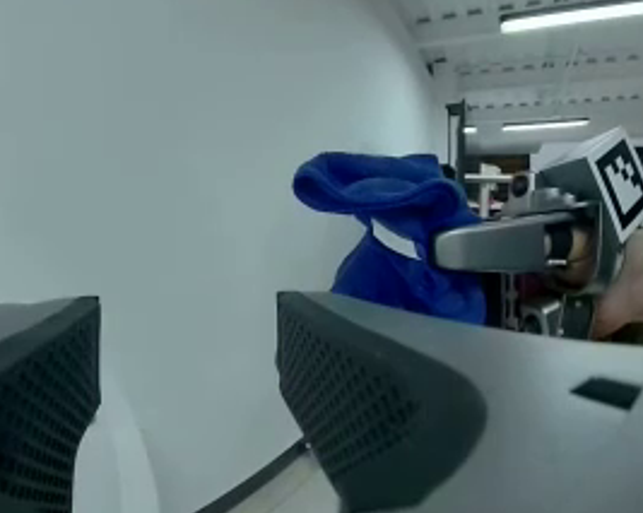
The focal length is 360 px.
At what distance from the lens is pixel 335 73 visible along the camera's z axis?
158.5 centimetres

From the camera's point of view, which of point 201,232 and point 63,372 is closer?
point 63,372

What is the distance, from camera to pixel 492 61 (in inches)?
169.79

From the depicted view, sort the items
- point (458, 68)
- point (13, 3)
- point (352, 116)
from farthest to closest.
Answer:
point (458, 68)
point (352, 116)
point (13, 3)

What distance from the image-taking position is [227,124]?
0.922m

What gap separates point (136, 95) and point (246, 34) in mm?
492

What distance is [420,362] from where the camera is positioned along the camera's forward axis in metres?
0.073

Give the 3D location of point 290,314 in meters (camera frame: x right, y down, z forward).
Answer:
(-0.008, 0.016, 0.106)

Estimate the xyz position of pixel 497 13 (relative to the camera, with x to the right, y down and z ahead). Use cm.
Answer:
(182.3, -207.2, 296.2)

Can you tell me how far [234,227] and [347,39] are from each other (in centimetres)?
128.7

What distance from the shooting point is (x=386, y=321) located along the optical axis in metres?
0.086

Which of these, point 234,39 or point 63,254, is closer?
point 63,254

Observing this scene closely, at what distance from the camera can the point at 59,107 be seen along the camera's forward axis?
47.7cm

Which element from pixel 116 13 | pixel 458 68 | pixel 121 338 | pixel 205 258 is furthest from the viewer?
pixel 458 68

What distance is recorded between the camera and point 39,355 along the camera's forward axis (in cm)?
6.5

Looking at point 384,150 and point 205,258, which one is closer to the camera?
point 205,258

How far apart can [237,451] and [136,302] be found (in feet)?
2.529

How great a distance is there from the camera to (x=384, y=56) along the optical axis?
7.559 feet

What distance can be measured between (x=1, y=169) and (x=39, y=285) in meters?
0.215

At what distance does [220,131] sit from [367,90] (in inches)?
54.48

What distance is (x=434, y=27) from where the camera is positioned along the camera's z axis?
3.125 meters

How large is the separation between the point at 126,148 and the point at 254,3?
0.700 m

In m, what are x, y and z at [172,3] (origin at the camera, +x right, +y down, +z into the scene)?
(-0.326, -0.581, 0.654)
